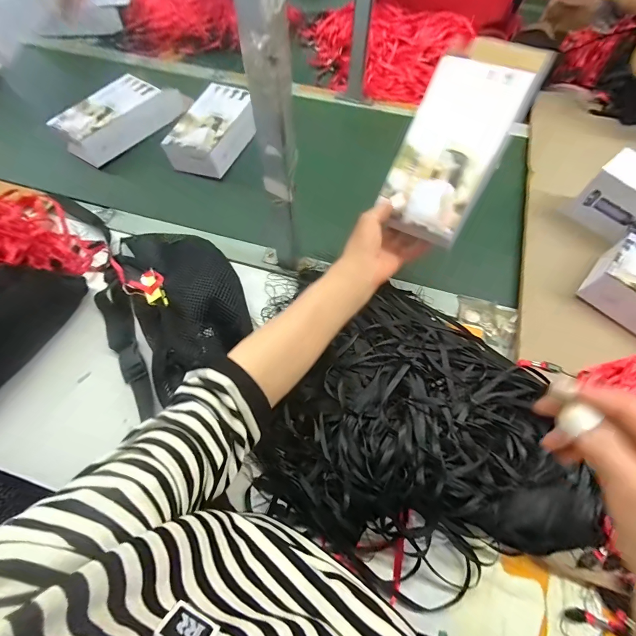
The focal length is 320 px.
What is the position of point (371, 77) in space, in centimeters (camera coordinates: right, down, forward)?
(11.9, -53.4, 72.0)

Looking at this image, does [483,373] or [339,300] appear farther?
[483,373]

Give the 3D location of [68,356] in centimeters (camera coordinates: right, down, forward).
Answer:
(-33.2, 5.1, 43.2)

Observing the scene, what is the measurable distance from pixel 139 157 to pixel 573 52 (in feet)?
3.309

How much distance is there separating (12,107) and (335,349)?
42.31 inches

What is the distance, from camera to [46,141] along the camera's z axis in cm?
99.9

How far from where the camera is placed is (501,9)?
2.522ft

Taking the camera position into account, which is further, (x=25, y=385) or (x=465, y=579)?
(x=25, y=385)

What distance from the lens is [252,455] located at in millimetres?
371

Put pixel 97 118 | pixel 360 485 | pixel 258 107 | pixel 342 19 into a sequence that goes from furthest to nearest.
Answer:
pixel 342 19 > pixel 97 118 > pixel 360 485 > pixel 258 107

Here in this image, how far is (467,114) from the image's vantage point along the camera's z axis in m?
0.360

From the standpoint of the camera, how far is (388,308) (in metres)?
0.437

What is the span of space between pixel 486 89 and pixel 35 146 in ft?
4.146

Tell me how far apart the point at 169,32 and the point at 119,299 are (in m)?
0.724

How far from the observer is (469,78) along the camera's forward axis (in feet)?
1.178

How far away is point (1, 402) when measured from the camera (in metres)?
0.399

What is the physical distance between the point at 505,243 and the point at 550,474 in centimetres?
39.4

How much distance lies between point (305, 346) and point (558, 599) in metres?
0.364

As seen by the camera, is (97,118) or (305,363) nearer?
(305,363)

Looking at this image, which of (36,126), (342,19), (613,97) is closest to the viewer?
(613,97)

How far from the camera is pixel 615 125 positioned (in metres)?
0.691

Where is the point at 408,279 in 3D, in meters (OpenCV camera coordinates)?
(0.131, -0.056, 0.473)

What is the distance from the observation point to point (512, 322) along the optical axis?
0.452 meters
